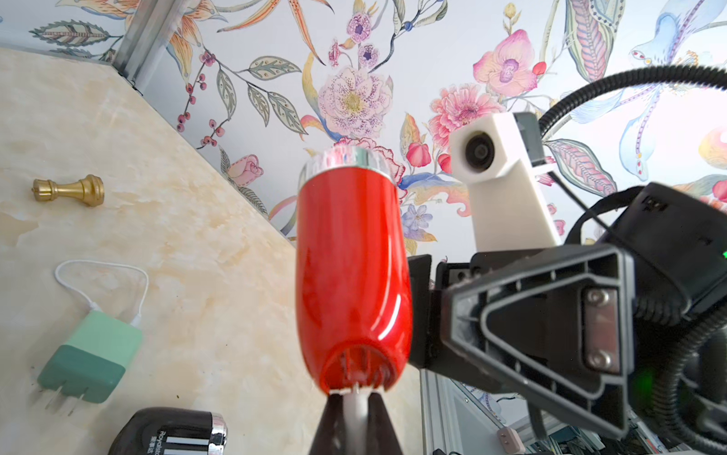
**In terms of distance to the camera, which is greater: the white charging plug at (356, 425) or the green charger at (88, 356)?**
The green charger

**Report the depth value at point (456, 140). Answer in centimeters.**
About 17.6 cm

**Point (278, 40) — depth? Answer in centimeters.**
About 51.8 cm

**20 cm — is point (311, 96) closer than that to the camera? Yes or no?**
No

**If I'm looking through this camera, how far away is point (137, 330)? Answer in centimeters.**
About 23.5 cm

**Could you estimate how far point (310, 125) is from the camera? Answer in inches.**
About 21.6 in

